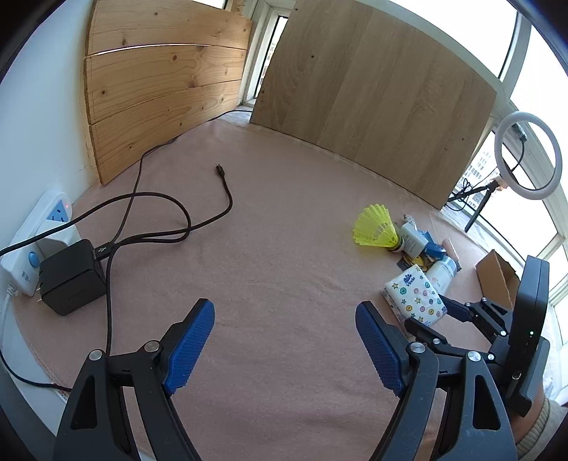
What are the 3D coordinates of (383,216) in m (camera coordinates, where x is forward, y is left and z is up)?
(0.260, -0.126, 0.032)

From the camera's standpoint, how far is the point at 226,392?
0.136m

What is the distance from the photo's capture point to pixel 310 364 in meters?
0.169

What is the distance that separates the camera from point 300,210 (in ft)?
0.980

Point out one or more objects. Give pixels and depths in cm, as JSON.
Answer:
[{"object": "pack", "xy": [415, 294], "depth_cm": 21.2}]

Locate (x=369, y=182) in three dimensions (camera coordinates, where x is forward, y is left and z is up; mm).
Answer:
(432, -181, 126)

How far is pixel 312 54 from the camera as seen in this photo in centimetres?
35.3

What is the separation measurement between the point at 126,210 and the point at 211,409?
23.2 centimetres

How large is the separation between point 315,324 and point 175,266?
14.5 cm

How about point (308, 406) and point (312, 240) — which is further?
point (312, 240)

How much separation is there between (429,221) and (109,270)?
555mm

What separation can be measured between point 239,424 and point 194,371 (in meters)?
0.056

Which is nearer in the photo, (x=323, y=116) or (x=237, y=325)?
(x=237, y=325)

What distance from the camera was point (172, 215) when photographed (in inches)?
9.04

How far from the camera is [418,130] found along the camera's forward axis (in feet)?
1.302

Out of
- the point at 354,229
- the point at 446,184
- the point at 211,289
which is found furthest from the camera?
the point at 446,184

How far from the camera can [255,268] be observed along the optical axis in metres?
0.219

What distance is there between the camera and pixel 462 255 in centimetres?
37.6
